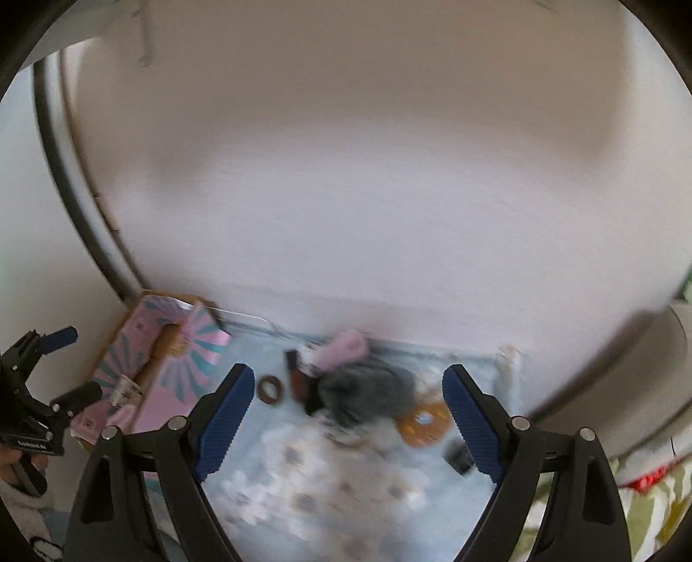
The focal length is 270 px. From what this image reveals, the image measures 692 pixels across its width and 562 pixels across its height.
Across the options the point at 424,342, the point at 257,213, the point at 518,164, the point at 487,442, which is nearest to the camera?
the point at 487,442

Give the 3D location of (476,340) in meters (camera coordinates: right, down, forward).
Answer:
(0.192, 0.074, 0.360)

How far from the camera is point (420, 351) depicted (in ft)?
1.136

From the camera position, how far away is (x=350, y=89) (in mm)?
187

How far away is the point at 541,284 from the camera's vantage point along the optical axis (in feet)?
0.920

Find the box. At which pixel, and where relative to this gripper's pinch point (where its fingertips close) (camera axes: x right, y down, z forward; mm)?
(147,367), offset (-375, 105, 238)

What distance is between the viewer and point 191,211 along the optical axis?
1.004 ft

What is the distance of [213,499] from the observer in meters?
0.229

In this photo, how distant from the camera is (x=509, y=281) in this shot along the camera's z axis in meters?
0.294

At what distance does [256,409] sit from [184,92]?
0.414 meters

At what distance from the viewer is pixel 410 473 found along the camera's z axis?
10.01 inches

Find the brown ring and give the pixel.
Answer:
(270, 389)

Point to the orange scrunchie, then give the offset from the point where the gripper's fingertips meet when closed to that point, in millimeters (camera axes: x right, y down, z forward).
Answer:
[424, 423], offset (88, 123, 150)

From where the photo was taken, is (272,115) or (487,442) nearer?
(487,442)

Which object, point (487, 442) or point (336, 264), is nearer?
point (487, 442)

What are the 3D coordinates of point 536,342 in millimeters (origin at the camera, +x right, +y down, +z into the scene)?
(307, 84, 349)

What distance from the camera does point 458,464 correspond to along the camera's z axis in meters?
0.246

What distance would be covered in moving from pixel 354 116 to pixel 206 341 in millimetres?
378

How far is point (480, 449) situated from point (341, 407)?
0.245 meters

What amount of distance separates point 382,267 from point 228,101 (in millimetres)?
264
